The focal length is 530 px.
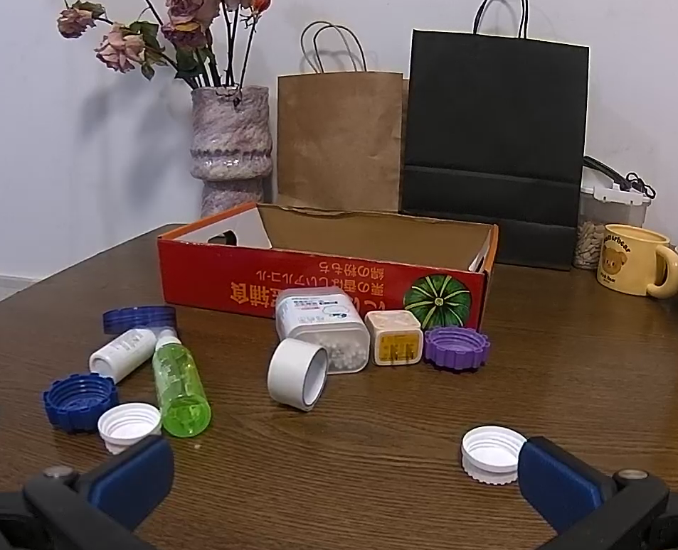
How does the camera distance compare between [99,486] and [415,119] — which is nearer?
[99,486]

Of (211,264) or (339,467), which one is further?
(211,264)

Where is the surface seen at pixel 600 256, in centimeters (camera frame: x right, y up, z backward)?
(35.8, 3.1, -66.6)

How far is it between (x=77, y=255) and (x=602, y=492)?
3.779 feet

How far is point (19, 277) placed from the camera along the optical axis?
3.641 ft

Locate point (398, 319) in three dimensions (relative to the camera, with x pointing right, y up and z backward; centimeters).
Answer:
(4.9, -3.6, -43.0)

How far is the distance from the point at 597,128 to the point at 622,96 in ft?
0.233

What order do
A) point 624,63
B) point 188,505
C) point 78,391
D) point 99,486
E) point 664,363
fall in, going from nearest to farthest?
1. point 99,486
2. point 188,505
3. point 78,391
4. point 664,363
5. point 624,63

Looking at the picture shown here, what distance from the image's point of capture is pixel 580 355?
44.6 centimetres

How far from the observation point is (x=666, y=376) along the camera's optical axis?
1.327 feet

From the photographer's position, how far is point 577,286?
0.649 meters

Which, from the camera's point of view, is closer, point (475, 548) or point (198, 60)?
point (475, 548)

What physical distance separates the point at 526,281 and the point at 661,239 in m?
0.211

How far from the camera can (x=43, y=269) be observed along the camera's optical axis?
1.089 metres

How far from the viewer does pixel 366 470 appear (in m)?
0.292

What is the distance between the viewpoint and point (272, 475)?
285 millimetres

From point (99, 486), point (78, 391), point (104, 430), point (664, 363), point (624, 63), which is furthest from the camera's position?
point (624, 63)

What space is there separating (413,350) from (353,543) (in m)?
0.203

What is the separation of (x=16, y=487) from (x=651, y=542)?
0.314 m

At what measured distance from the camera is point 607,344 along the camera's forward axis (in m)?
0.466

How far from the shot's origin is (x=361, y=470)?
11.49 inches

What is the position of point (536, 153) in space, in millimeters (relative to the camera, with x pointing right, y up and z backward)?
(271, 171, -683)

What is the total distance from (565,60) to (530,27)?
13.6 cm
